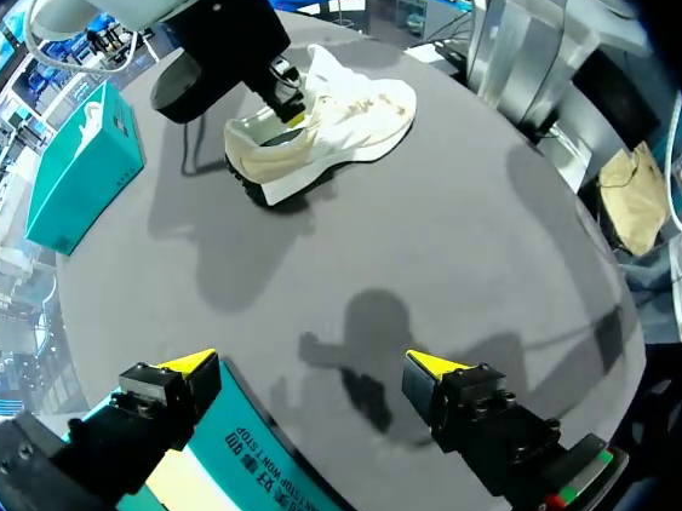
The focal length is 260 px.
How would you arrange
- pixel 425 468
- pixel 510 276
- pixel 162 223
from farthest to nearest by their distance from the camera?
pixel 162 223, pixel 510 276, pixel 425 468

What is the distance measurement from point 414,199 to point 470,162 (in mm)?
122

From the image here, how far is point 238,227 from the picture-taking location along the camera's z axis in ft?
1.06

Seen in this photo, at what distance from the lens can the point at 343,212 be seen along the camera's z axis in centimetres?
32.1

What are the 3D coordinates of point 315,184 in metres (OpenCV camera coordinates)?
(-0.033, -0.095, 0.335)

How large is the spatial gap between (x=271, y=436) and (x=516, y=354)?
12.47 inches

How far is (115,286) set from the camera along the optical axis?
307 mm

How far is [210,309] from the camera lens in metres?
0.29

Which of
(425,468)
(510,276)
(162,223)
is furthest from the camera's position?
(162,223)

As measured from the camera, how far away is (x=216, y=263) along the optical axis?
1.014 feet

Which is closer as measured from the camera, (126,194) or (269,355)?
(269,355)

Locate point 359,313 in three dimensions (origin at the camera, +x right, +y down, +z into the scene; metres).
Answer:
(0.021, 0.064, 0.283)

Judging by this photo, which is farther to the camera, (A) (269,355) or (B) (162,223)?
(B) (162,223)

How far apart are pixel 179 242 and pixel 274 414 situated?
27.0cm

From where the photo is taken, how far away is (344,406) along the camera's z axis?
0.827 ft

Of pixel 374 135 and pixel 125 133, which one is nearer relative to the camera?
pixel 374 135

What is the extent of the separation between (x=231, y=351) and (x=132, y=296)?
0.669 feet

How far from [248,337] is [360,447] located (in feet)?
0.62

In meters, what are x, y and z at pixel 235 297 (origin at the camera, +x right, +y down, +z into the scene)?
(-0.130, 0.051, 0.295)

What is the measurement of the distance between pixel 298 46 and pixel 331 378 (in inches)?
26.61

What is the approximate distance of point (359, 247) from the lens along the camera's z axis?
306 millimetres

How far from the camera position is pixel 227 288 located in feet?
0.98

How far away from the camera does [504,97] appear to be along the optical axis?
1.748 ft
